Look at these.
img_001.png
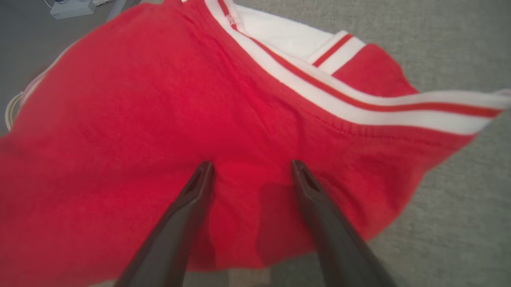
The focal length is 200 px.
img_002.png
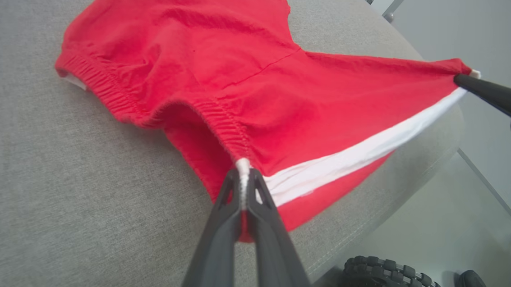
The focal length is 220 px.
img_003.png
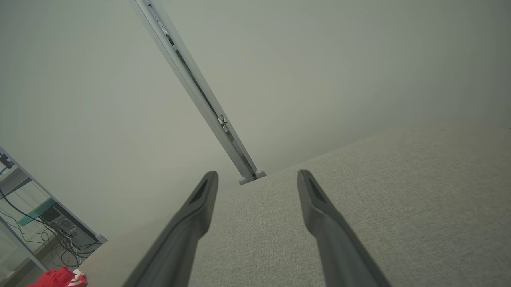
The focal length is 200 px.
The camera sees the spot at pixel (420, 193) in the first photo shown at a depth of 0.07 m.
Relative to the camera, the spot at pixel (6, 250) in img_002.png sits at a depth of 0.12 m.
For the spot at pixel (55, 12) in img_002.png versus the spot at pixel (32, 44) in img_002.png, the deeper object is the spot at pixel (55, 12) in img_002.png.
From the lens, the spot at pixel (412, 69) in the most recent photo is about 0.56 m away.
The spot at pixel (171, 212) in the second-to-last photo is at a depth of 0.17 m.
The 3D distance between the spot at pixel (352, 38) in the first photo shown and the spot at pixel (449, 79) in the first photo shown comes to 0.05 m.
